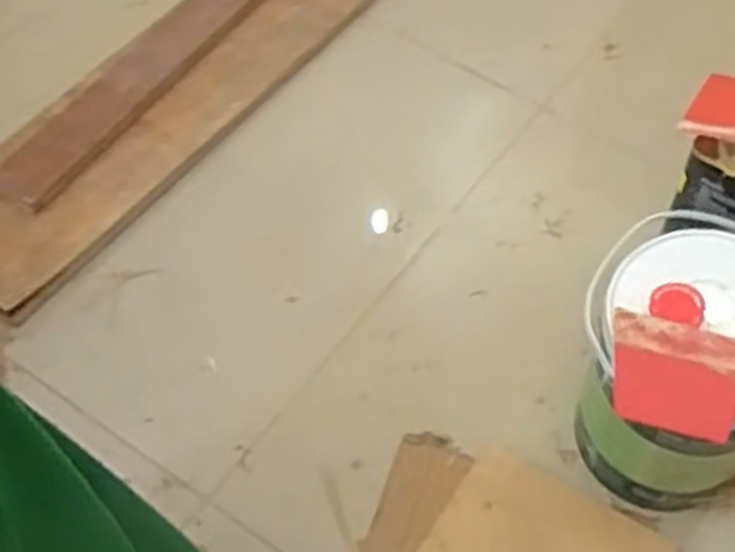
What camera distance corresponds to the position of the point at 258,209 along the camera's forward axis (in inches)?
43.51

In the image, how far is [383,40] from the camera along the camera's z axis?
4.097 ft

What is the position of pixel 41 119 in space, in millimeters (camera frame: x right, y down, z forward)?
(-360, -175, 1135)

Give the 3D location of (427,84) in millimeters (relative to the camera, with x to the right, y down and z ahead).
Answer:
(76, -238, 1212)

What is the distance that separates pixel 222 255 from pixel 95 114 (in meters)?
0.216

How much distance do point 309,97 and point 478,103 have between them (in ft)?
0.678

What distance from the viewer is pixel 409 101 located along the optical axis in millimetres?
1198

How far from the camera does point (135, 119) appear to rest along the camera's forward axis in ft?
3.733

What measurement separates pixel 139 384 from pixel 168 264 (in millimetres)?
141

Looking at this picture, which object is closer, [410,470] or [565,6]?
[410,470]

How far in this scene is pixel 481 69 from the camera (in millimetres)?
1221

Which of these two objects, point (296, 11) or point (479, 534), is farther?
point (296, 11)

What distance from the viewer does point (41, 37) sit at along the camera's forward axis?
124.4 cm

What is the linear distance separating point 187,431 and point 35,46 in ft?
1.842

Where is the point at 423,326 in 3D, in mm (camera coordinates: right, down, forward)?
(59, 53, 1008)

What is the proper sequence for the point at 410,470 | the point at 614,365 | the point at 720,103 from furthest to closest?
the point at 410,470, the point at 720,103, the point at 614,365

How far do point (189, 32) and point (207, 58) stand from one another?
38 millimetres

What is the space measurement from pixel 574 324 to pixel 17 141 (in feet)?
2.114

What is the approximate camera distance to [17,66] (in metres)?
1.231

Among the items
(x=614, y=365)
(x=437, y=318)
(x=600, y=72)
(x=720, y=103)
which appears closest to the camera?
(x=614, y=365)

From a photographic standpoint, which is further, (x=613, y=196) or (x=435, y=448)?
(x=613, y=196)

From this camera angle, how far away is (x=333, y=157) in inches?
45.25

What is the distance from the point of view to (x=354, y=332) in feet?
3.319
